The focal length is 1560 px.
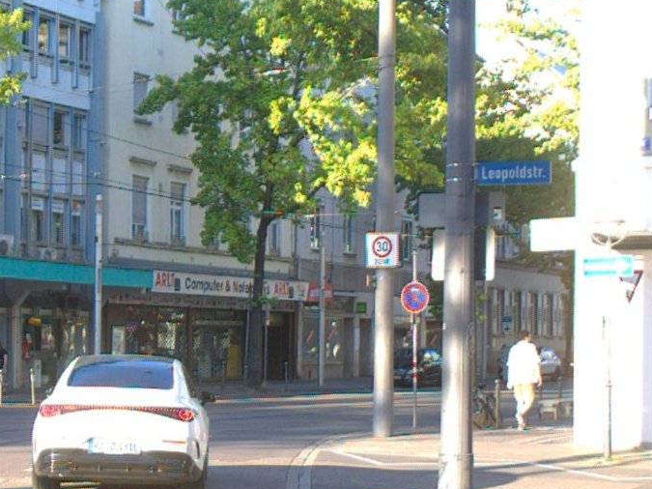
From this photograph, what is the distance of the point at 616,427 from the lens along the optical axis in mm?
26352

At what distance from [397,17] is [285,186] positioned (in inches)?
737

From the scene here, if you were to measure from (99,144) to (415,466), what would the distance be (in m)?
33.7

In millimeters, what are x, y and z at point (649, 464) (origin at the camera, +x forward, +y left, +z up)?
(23590, -4772, -3116)

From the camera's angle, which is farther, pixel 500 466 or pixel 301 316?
pixel 301 316

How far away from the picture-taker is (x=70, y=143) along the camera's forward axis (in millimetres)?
53818

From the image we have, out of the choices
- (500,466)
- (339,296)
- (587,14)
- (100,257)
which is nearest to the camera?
(500,466)

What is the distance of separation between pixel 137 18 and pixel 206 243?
871 cm

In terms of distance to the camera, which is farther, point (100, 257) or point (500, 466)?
point (100, 257)

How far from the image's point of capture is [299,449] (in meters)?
25.2

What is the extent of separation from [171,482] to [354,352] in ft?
190

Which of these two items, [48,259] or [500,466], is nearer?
[500,466]

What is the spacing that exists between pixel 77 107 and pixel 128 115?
2.62 m

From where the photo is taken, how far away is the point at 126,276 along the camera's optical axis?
5196 cm

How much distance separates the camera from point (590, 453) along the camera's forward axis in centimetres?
2505

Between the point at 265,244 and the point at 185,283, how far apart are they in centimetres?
974

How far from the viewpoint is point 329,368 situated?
70606 mm

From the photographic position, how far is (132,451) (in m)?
15.2

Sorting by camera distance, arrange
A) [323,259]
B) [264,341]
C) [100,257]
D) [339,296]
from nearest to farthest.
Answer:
[100,257], [323,259], [264,341], [339,296]

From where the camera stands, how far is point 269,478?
19.8 metres

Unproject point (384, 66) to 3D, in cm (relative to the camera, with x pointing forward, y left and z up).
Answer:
(2936, -106, 313)

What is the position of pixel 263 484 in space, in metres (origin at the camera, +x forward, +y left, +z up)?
(18.82, 0.76, -2.77)

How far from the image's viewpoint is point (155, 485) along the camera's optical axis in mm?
15189
